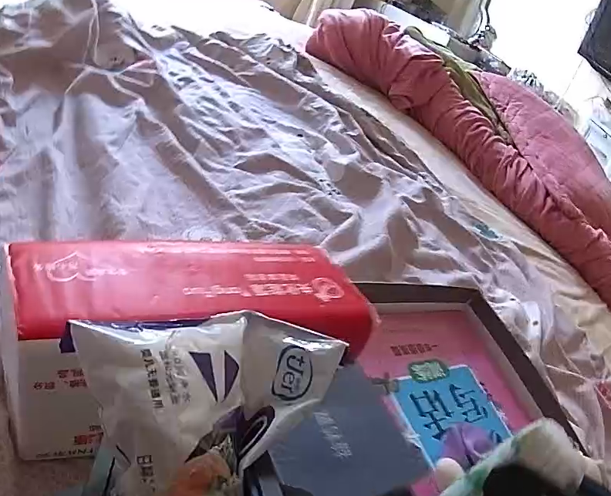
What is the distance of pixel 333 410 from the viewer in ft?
0.697

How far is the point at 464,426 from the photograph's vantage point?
0.269 m

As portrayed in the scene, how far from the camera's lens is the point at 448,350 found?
0.398 metres

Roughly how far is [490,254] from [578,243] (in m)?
0.362

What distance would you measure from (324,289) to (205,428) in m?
0.163

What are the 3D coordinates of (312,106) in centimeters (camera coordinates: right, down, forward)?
(1.9, -22.2, 72.9)

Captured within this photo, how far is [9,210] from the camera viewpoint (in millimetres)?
303

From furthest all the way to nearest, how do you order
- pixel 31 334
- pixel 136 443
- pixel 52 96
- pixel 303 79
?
1. pixel 303 79
2. pixel 52 96
3. pixel 31 334
4. pixel 136 443

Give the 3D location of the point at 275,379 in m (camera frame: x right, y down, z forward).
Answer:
(-0.007, 0.030, 0.106)

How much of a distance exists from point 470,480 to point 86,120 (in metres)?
0.448

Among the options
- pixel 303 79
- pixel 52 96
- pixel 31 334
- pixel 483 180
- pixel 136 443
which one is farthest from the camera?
pixel 483 180

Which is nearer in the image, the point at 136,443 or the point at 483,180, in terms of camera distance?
the point at 136,443

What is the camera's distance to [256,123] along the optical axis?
603mm

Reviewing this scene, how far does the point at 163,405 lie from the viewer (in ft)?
0.274

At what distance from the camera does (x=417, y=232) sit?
56.6 centimetres

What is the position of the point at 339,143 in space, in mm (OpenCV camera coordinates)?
(52, -144, 651)

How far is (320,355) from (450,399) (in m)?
0.276

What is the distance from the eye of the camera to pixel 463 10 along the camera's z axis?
10.810 feet

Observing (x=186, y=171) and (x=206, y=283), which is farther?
(x=186, y=171)

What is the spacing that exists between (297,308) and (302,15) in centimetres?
320.0

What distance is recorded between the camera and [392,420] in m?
0.221

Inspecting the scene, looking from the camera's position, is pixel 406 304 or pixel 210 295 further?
pixel 406 304

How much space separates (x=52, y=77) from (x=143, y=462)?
0.530 m
